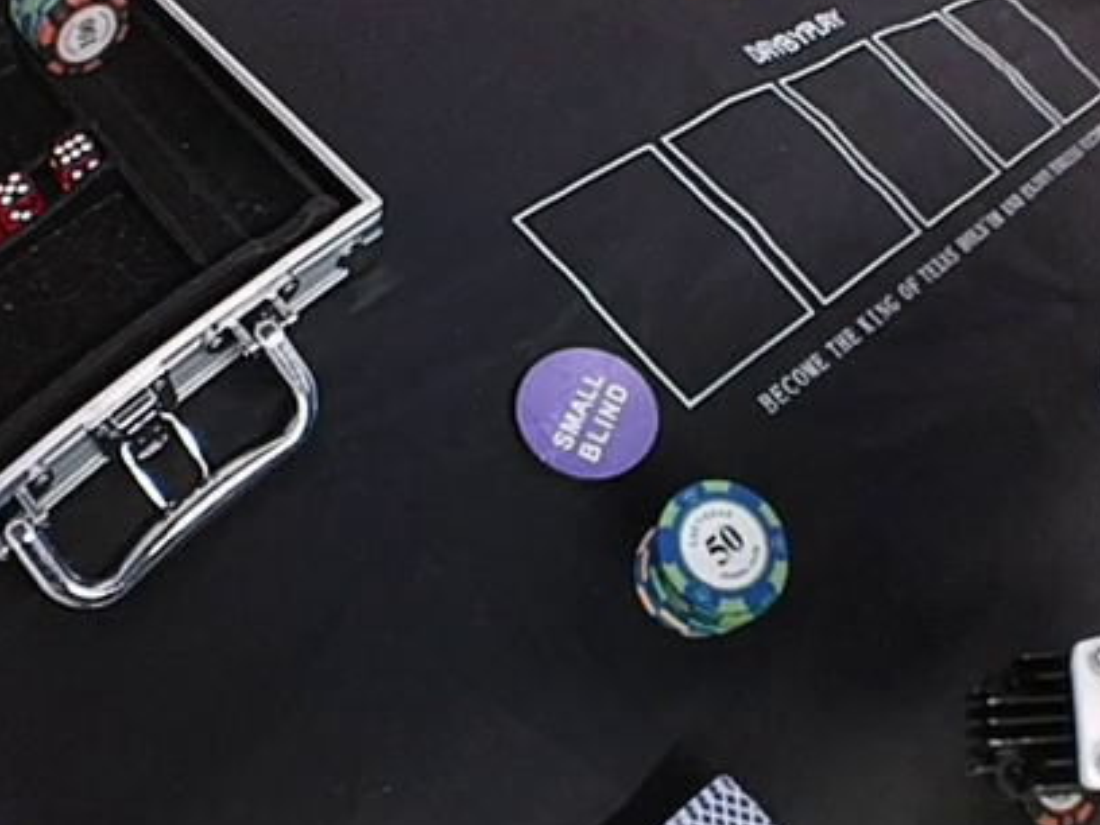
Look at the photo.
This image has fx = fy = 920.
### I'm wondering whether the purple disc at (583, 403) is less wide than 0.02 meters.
No.

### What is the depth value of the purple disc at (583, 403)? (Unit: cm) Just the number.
30.0

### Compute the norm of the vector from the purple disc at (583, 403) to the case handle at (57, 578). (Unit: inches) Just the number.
6.8

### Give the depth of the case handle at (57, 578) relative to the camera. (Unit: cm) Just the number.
22.6

